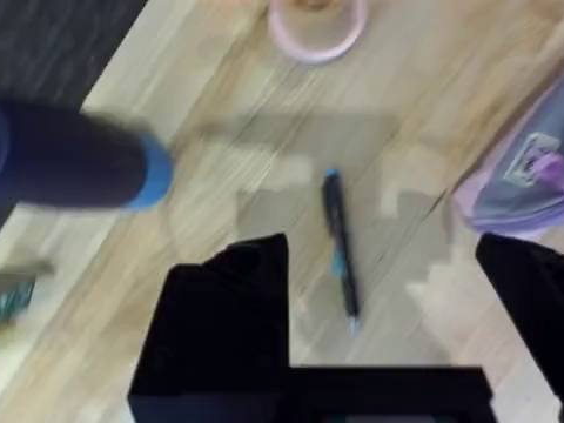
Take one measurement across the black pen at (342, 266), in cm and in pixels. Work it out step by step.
Physical span ≈ 14.6 cm
Edges: (329, 169), (352, 331)
Apparent span = √((352 - 329)² + (331 - 169)²) = 164 px
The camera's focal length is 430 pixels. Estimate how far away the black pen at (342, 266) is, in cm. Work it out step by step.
Depth = focal length · physical span / apparent span = 430 · 14.6 / 164 = 38.3 cm
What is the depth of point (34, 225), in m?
0.401
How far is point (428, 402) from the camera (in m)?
0.091
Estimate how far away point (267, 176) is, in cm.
38.6
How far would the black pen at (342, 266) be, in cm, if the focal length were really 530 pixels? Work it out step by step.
Depth = focal length · physical span / apparent span = 530 · 14.6 / 164 = 47.2 cm
